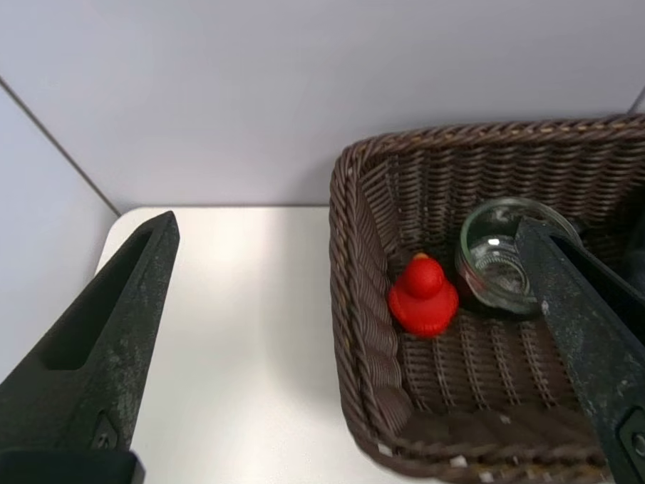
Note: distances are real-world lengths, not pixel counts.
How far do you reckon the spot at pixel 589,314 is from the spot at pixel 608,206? 29.0 centimeters
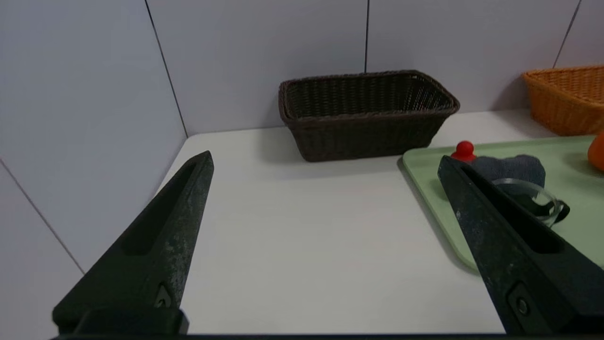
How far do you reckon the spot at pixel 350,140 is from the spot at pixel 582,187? 34.8 centimeters
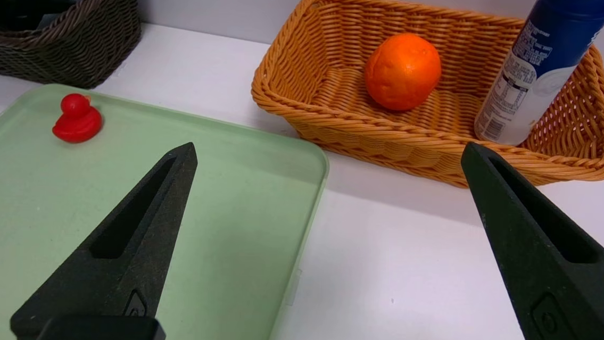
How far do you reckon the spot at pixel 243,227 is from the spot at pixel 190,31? 33.9 centimeters
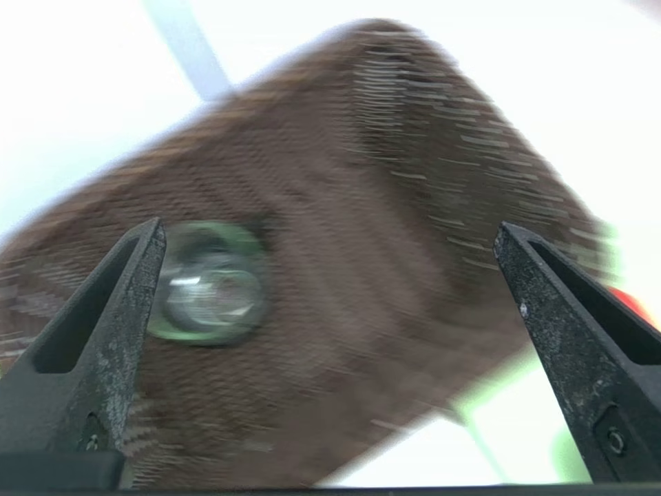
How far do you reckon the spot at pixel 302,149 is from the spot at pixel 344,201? 5.1 centimeters
